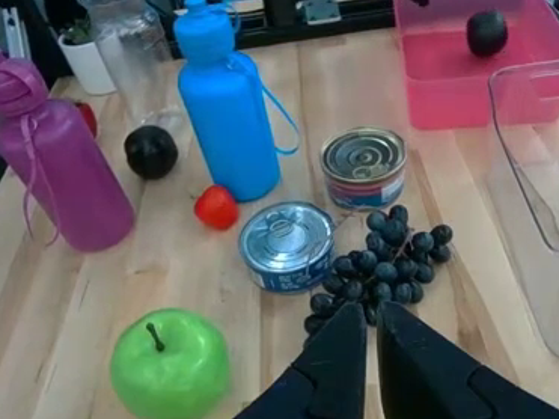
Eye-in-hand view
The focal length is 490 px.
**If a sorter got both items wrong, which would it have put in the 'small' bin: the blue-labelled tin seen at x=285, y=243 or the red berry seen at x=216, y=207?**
the blue-labelled tin

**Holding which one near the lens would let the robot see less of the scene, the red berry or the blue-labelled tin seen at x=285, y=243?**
the blue-labelled tin

